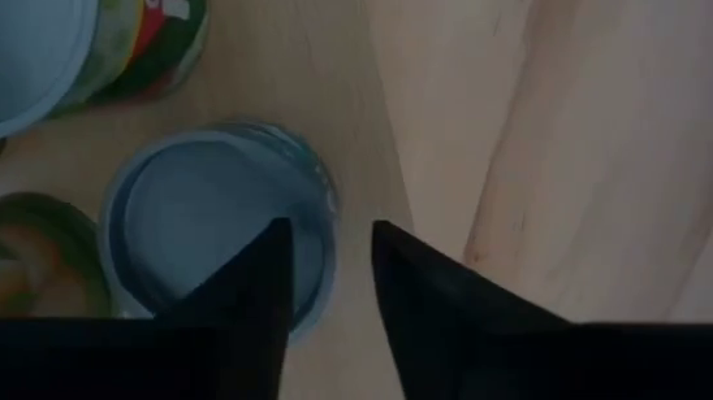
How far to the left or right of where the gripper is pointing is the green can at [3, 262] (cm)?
8.9 centimeters to the left
